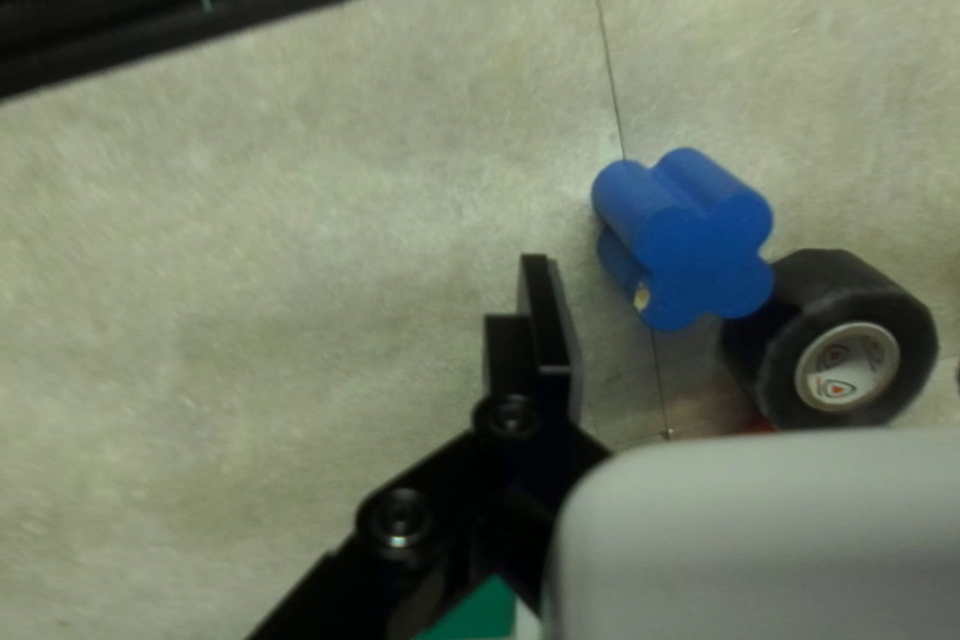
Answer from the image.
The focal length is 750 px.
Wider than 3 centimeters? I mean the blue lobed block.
Yes

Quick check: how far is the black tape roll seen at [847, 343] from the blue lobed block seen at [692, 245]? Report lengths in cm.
7.3 centimeters

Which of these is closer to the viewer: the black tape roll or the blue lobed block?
The blue lobed block

